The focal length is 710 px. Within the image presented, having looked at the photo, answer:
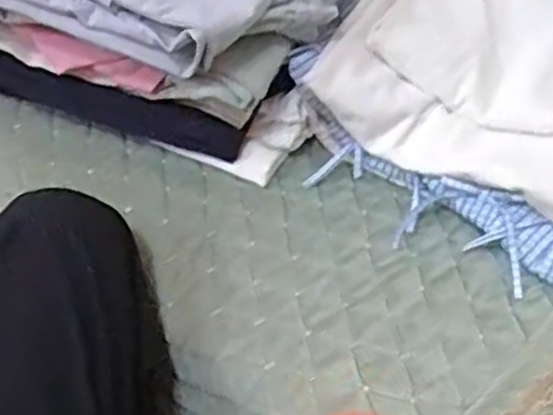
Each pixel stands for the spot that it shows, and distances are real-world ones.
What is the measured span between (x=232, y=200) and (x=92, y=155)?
159mm

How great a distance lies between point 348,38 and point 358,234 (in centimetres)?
18.9

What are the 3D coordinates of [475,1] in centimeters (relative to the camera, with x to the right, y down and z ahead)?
(19.7, -20.2, 74.8)

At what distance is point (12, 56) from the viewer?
2.434ft

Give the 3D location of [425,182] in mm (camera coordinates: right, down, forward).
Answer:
(137, -22, 671)

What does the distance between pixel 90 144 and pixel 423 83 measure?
13.08 inches

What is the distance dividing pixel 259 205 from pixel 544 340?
10.66 inches

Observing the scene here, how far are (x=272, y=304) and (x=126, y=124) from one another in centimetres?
25.7

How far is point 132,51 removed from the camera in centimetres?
65.2

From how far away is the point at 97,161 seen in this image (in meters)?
0.710

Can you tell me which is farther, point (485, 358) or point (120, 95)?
point (120, 95)

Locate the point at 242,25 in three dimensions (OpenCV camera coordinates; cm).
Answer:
(-3.0, -15.2, 62.3)

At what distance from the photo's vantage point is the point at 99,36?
65.1 centimetres

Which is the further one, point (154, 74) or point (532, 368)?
point (154, 74)

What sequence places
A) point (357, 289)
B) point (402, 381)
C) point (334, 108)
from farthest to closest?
point (334, 108), point (357, 289), point (402, 381)

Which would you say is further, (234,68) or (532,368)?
(234,68)

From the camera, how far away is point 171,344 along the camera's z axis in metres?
0.596

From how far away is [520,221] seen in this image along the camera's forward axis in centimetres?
63.1

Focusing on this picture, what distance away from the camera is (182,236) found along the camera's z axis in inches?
24.68

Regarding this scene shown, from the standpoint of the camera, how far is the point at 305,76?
2.276ft

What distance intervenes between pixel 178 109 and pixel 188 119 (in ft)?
0.044

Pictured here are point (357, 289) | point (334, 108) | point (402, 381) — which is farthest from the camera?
point (334, 108)

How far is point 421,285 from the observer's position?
24.32 inches
